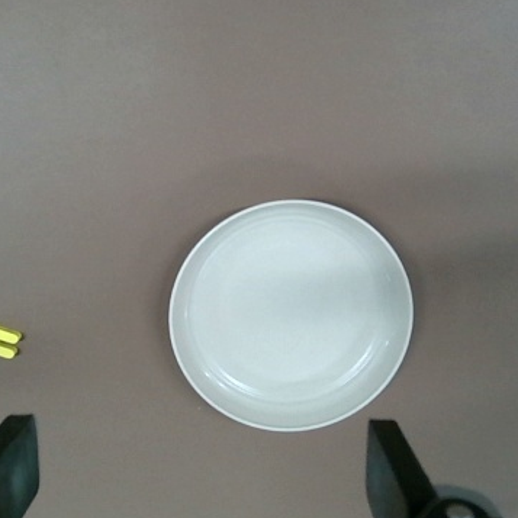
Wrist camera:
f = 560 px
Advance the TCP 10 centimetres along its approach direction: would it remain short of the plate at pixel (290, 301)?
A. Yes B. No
A

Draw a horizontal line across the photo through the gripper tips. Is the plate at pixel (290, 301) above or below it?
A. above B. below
A

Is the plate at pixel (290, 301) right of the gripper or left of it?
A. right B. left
A

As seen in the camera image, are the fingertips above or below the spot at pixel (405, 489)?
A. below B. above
B

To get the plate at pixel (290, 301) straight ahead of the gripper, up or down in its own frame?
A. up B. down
B

